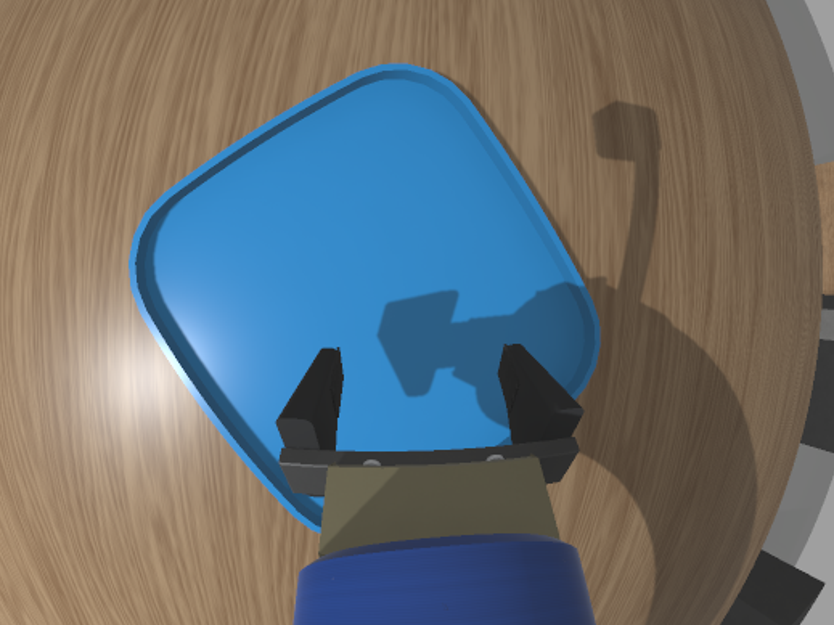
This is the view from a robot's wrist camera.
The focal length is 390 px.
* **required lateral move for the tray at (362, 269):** left
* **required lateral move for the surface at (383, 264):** left
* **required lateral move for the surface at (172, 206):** left
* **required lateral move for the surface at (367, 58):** left
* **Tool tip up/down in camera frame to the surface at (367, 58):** up
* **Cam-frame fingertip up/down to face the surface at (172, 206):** up
